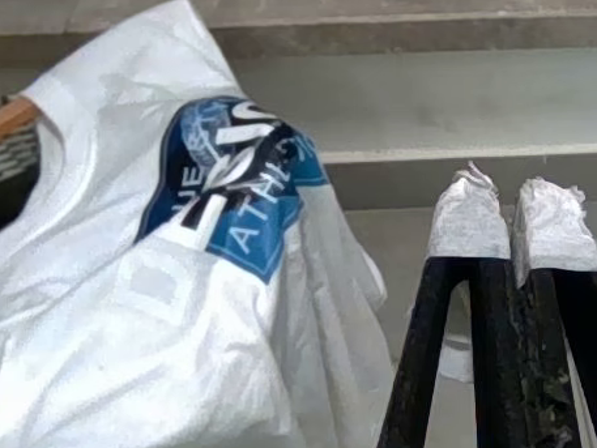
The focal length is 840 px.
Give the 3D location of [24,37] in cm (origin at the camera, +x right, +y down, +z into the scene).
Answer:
(-26.7, -18.7, 90.0)

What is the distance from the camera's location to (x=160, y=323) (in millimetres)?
486

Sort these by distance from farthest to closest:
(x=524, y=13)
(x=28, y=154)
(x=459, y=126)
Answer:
(x=459, y=126) → (x=524, y=13) → (x=28, y=154)

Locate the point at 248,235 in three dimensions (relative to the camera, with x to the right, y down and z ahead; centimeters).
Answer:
(-2.6, 0.6, 48.8)

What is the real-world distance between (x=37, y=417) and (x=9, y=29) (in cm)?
53.9

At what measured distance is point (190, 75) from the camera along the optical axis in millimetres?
674

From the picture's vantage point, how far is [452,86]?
0.920m

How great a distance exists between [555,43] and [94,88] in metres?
0.451

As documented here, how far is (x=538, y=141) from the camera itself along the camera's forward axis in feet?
3.145

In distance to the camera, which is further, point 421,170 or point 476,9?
point 421,170

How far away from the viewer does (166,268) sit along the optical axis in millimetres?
491

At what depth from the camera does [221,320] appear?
1.574 feet

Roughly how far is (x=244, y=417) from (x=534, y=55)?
1.888 ft

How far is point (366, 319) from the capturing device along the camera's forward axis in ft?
2.056

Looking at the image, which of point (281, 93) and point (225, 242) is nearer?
point (225, 242)

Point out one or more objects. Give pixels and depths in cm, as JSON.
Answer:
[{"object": "white T-shirt", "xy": [92, 379], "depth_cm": 48.1}]

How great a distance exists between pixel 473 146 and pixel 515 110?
0.224 feet

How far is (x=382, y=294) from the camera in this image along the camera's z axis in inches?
25.54
